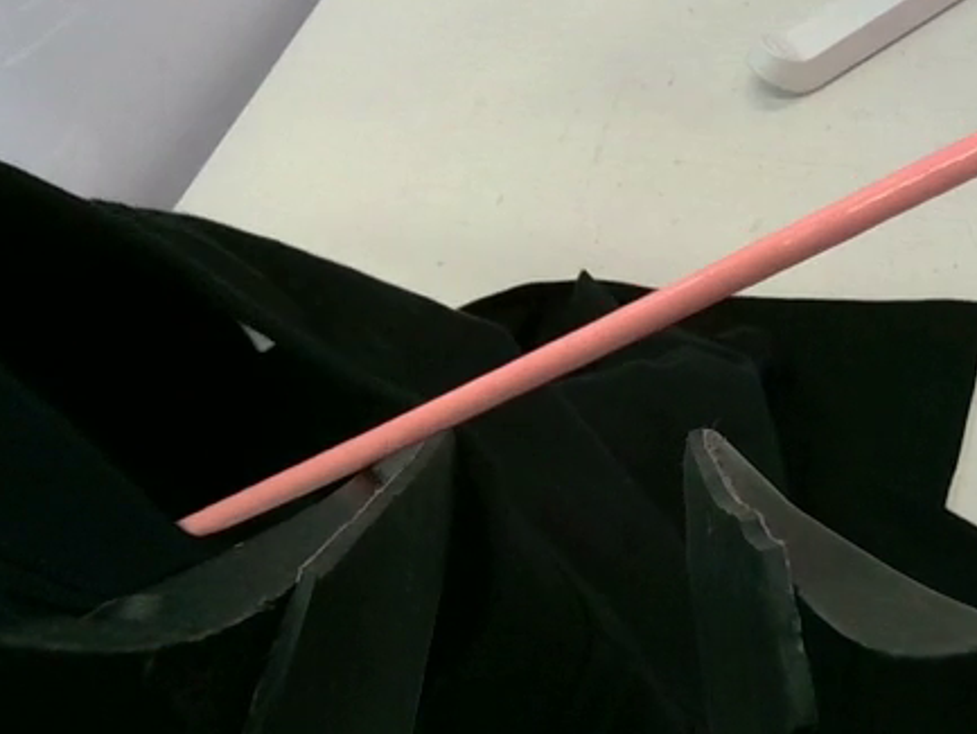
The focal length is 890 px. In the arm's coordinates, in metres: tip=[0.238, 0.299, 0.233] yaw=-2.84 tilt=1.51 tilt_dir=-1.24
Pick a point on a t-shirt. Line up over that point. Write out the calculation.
T-shirt: at (831, 364)
Spot straight below the gripper: (858, 720)
Offset right in the picture ≈ 0.012 m (measured parallel to the ground, though from here the point appears left of the landing spot)
Offset up in the picture ≈ 0.143 m
Picture right, in the arm's axes = (cos(yaw), sin(yaw)) = (cos(-2.84), sin(-2.84)) = (-0.955, -0.297)
Picture up, in the arm's axes = (-sin(yaw), cos(yaw)) = (0.297, -0.955)
Move = offset right * picture right + offset up * picture up = 0.012 * (-0.955, -0.297) + 0.143 * (0.297, -0.955) = (0.031, -0.140) m
New position = tip + move = (0.238, 0.299) + (0.031, -0.140) = (0.269, 0.159) m
Distance to move = sqrt(0.031^2 + (-0.140)^2) = 0.143 m
Already lined up (within 0.02 m)? 0.143 >= 0.02, so no
